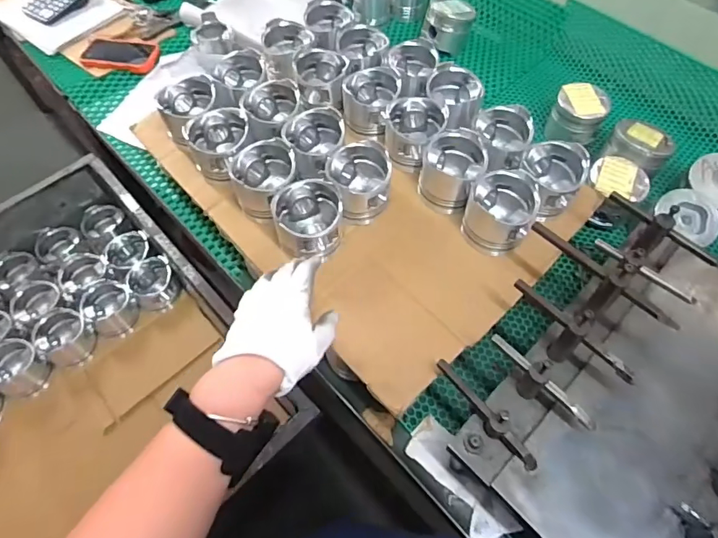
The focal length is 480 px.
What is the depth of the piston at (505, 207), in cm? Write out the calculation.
Opposite edges: (501, 169), (501, 254)
Physical size ≈ 11.8 cm
Apparent size = 254 - 169 = 85 px
Depth = focal length * physical size / apparent size = 480 * 11.8 / 85 = 66.6 cm
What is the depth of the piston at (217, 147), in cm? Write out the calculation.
Opposite edges: (218, 108), (218, 181)
Physical size ≈ 11.3 cm
Apparent size = 181 - 108 = 73 px
Depth = focal length * physical size / apparent size = 480 * 11.3 / 73 = 74.3 cm
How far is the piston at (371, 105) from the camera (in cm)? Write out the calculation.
Opposite edges: (371, 67), (371, 136)
Physical size ≈ 11.3 cm
Apparent size = 136 - 67 = 69 px
Depth = focal length * physical size / apparent size = 480 * 11.3 / 69 = 78.6 cm
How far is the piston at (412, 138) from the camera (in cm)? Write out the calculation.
Opposite edges: (413, 96), (413, 172)
Physical size ≈ 11.9 cm
Apparent size = 172 - 96 = 76 px
Depth = focal length * physical size / apparent size = 480 * 11.9 / 76 = 75.2 cm
